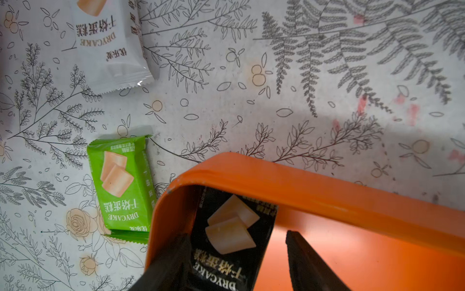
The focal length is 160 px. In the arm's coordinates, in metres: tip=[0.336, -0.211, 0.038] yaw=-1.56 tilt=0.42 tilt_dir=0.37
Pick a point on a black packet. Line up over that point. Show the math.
Black packet: pixel (218, 272)
Where the gripper would land: (234, 238)
Offset right in the image ~ -0.007 m
Offset up in the image ~ -0.014 m
Image right, in the arm's axes = (cos(yaw), sin(yaw)) = (cos(-1.56), sin(-1.56)) = (0.011, -1.000)
Image up, in the arm's axes = (-sin(yaw), cos(yaw)) = (1.000, 0.011)
Move = offset right * image right + offset up * image up = -0.007 * (0.011, -1.000) + (-0.014) * (1.000, 0.011) = (-0.014, 0.007) m
Target = tip + move = (0.336, -0.211) + (-0.014, 0.007) = (0.322, -0.204) m
Length of the move = sqrt((-0.014)**2 + 0.007**2) = 0.016 m
Lined up before moving (within 0.02 m)? 0.016 < 0.02, so yes
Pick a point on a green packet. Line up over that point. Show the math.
Green packet: pixel (120, 168)
Where the gripper would land: (234, 238)
Offset right in the image ~ -0.087 m
Offset up in the image ~ 0.034 m
Image right, in the arm's axes = (cos(yaw), sin(yaw)) = (cos(-1.56), sin(-1.56)) = (0.011, -1.000)
Image up, in the arm's axes = (-sin(yaw), cos(yaw)) = (1.000, 0.011)
Move = offset right * image right + offset up * image up = -0.087 * (0.011, -1.000) + 0.034 * (1.000, 0.011) = (0.033, 0.087) m
Target = tip + move = (0.336, -0.211) + (0.033, 0.087) = (0.369, -0.124) m
Length of the move = sqrt(0.033**2 + 0.087**2) = 0.093 m
Lined up before moving (within 0.02 m)? 0.093 >= 0.02, so no
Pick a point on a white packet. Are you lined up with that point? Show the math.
White packet: pixel (107, 27)
Where the gripper would land: (234, 238)
Offset right in the image ~ -0.089 m
Offset up in the image ~ 0.125 m
Image right, in the arm's axes = (cos(yaw), sin(yaw)) = (cos(-1.56), sin(-1.56)) = (0.011, -1.000)
Image up, in the arm's axes = (-sin(yaw), cos(yaw)) = (1.000, 0.011)
Move = offset right * image right + offset up * image up = -0.089 * (0.011, -1.000) + 0.125 * (1.000, 0.011) = (0.124, 0.090) m
Target = tip + move = (0.336, -0.211) + (0.124, 0.090) = (0.460, -0.121) m
Length of the move = sqrt(0.124**2 + 0.090**2) = 0.153 m
Lined up (within 0.02 m)? 0.153 >= 0.02, so no
